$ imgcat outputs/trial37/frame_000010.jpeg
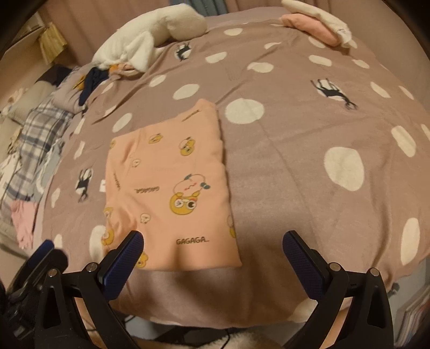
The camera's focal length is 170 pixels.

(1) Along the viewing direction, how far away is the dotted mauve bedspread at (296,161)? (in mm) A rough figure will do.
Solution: 193 millimeters
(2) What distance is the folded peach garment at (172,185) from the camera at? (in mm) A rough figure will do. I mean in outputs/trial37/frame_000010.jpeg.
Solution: 195 millimeters
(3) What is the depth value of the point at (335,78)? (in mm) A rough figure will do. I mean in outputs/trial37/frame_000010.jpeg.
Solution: 249 millimeters
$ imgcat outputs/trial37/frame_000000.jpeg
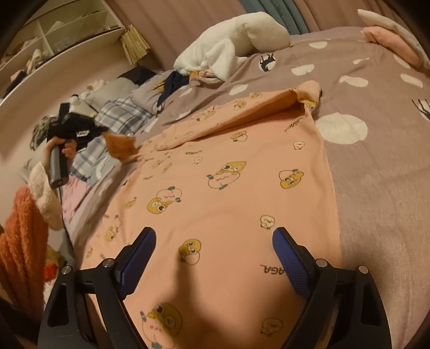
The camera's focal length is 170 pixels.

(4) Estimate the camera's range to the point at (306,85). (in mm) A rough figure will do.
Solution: 209 millimeters
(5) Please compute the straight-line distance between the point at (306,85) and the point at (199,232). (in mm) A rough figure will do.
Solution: 274 millimeters
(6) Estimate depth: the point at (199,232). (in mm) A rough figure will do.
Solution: 142 millimeters
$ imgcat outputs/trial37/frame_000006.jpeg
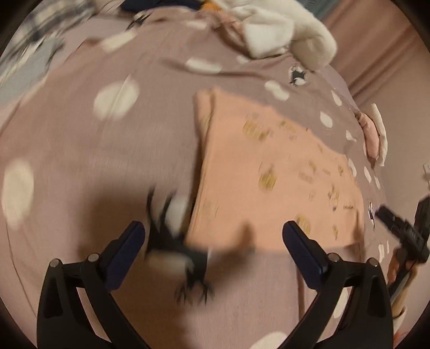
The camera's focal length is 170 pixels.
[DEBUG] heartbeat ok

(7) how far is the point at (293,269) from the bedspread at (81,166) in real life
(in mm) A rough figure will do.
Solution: 252 millimeters
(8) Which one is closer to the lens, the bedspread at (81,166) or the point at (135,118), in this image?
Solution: The bedspread at (81,166)
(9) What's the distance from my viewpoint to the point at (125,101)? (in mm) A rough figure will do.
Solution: 164 millimeters
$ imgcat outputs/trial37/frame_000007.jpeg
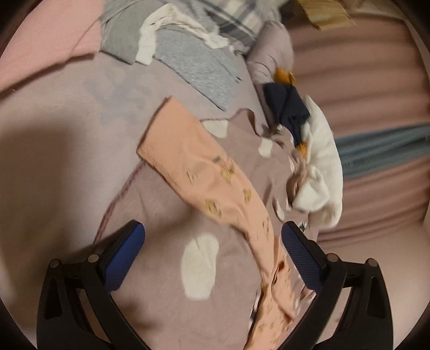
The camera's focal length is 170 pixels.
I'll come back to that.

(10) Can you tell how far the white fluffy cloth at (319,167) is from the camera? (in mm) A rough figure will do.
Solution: 574 millimeters
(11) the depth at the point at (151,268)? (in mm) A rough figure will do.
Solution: 111 millimeters
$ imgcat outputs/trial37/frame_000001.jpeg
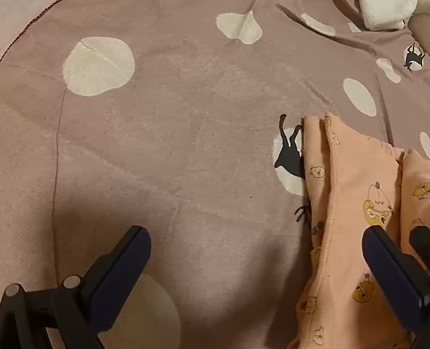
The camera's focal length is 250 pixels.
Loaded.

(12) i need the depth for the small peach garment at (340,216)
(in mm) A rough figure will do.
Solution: 177 millimeters
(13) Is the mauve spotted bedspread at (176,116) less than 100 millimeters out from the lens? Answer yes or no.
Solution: No
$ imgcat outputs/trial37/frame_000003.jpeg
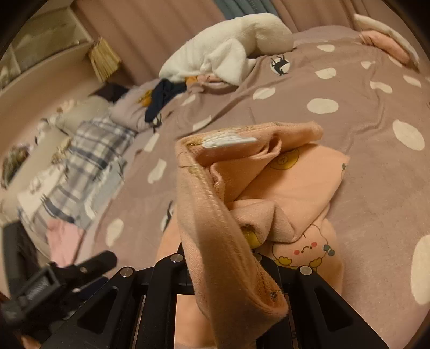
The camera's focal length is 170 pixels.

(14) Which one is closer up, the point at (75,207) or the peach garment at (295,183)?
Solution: The peach garment at (295,183)
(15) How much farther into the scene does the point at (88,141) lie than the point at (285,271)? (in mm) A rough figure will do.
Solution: 530 millimeters
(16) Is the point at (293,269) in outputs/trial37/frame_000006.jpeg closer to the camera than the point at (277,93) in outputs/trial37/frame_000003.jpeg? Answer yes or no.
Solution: Yes
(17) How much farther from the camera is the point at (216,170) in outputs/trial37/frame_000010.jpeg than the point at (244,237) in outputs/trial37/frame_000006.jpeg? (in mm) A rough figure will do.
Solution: 31 millimeters
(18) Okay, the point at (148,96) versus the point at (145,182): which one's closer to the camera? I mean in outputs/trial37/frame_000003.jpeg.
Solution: The point at (145,182)
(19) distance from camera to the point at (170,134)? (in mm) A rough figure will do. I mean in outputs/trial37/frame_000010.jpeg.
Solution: 236 millimeters
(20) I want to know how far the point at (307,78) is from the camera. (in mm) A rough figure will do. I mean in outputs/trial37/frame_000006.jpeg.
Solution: 404 millimeters
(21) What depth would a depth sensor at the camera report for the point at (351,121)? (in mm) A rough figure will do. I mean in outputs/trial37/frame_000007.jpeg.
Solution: 956 millimeters
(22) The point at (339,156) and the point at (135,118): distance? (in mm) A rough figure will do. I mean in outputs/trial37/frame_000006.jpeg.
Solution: 433 millimeters
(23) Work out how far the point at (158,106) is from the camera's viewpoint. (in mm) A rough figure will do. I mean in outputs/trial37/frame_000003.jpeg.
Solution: 629 millimeters
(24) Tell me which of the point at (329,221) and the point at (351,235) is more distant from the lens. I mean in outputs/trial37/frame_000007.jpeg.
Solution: The point at (351,235)
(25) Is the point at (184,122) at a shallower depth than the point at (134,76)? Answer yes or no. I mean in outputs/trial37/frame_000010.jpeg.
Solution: Yes
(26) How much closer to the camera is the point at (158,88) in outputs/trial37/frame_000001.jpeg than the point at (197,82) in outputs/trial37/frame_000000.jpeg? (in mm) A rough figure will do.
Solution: 391 millimeters
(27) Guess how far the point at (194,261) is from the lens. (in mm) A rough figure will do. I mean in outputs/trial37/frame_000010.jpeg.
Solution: 153 millimeters
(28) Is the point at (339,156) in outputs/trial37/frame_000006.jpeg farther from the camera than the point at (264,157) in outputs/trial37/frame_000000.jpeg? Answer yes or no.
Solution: Yes
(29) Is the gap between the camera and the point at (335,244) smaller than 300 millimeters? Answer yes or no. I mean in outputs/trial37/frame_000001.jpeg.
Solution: Yes
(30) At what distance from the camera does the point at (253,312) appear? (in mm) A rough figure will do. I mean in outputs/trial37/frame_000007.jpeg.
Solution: 233 millimeters
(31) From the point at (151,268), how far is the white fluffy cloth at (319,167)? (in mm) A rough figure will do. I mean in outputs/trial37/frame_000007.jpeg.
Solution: 671 millimeters
